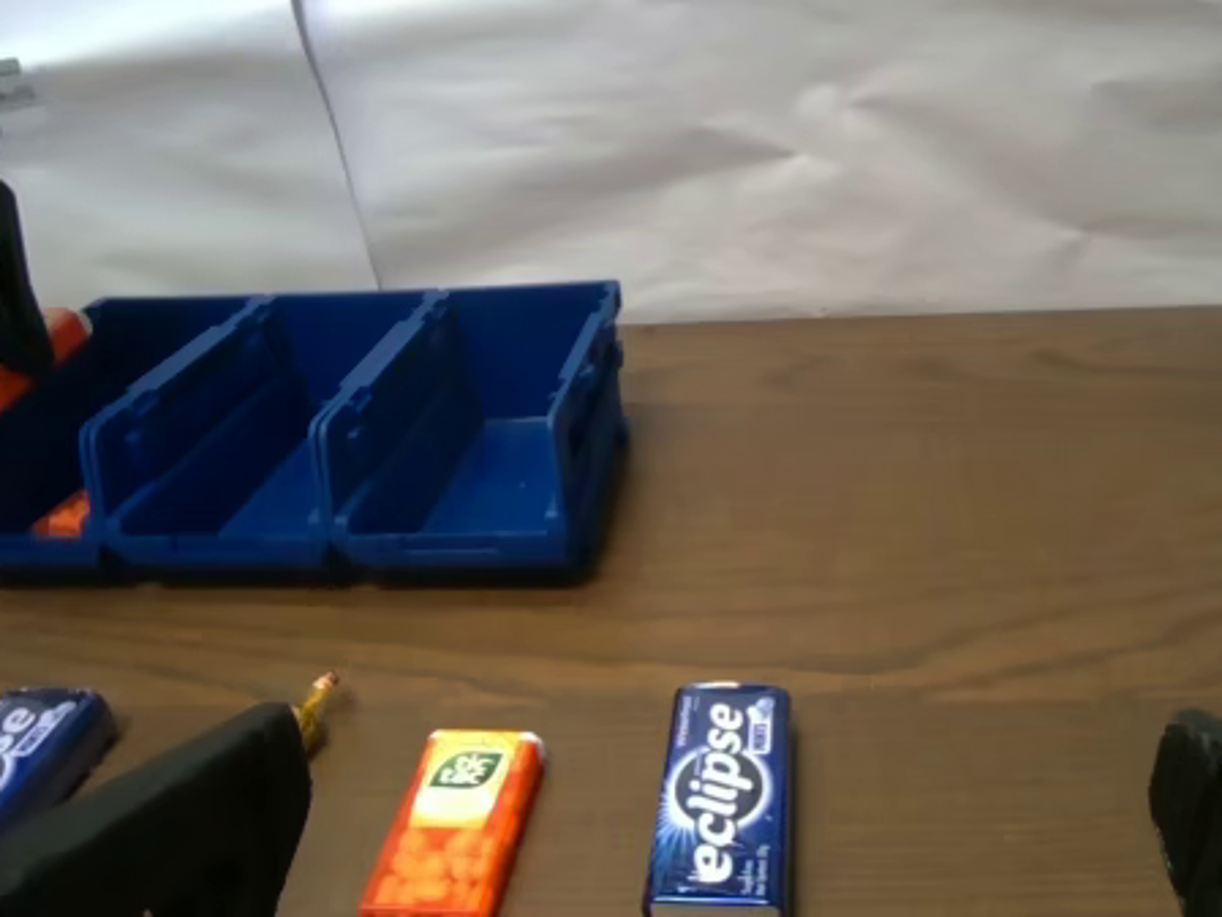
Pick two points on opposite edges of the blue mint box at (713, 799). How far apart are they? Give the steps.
Physical span ≈ 3.8 cm
Opposite edges: (659, 799), (790, 799)
Apparent span = 790 - 659 = 131 px
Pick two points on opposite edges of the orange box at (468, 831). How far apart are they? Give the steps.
Physical span ≈ 3.8 cm
Opposite edges: (401, 809), (515, 847)
Apparent span = √((515 - 401)² + (847 - 809)²) = 120 px
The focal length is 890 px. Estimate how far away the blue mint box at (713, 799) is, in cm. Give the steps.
Depth = focal length × physical span / apparent span = 890 × 3.8 / 131 = 25.8 cm
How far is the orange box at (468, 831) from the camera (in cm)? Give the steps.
Depth = focal length × physical span / apparent span = 890 × 3.8 / 120 = 28.2 cm
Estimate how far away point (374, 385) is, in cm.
38.4
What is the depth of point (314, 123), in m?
0.556
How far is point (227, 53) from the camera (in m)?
0.537
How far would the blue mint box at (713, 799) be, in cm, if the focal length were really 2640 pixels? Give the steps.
Depth = focal length × physical span / apparent span = 2640 × 3.8 / 131 = 76.6 cm
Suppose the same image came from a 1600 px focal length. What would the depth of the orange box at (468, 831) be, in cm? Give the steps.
Depth = focal length × physical span / apparent span = 1600 × 3.8 / 120 = 50.7 cm
